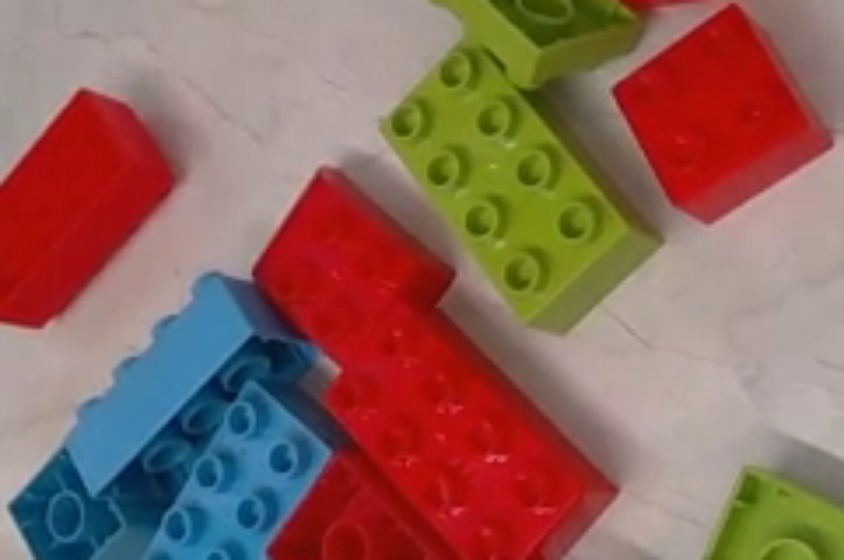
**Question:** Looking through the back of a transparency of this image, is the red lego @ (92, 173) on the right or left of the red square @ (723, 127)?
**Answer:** right

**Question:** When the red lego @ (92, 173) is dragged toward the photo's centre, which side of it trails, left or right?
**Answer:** left

